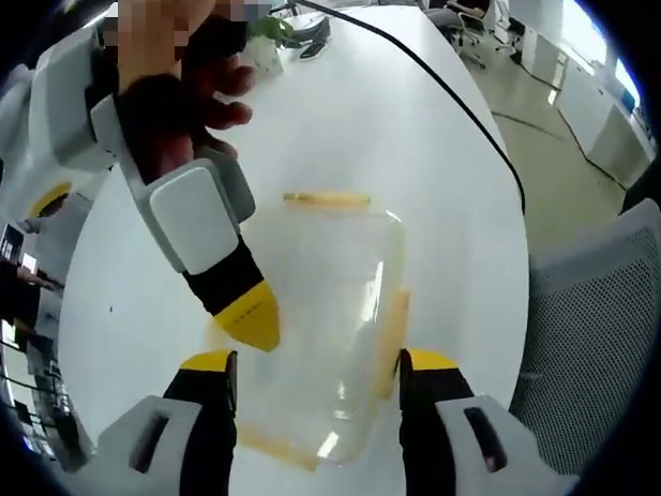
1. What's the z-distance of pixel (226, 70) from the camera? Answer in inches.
3.8
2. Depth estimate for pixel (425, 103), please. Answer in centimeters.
28.1
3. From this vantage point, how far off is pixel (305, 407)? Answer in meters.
0.167
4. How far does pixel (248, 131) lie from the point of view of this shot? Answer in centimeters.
34.6
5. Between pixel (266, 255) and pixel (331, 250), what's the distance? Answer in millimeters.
72
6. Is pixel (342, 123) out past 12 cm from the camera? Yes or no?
yes
